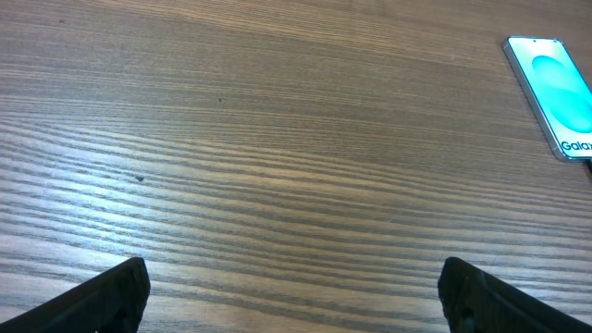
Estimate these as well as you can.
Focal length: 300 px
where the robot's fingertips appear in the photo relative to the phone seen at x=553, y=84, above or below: below
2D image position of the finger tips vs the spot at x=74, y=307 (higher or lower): higher
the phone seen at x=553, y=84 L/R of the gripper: right
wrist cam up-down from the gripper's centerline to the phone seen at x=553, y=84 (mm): 16 up
